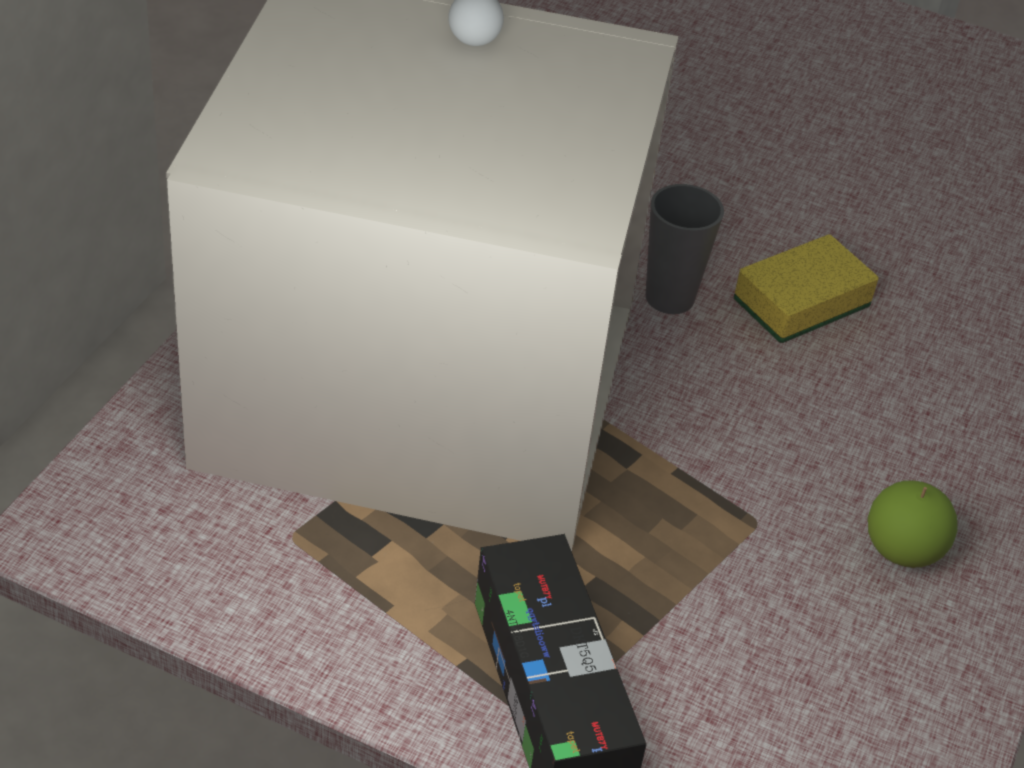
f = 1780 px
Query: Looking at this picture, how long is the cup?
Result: 0.12 meters.
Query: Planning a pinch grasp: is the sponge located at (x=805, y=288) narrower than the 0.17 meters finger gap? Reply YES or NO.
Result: YES.
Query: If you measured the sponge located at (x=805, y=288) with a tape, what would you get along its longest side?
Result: 0.12 meters.
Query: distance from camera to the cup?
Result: 1.56 meters.
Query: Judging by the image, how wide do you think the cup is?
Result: 0.06 meters.
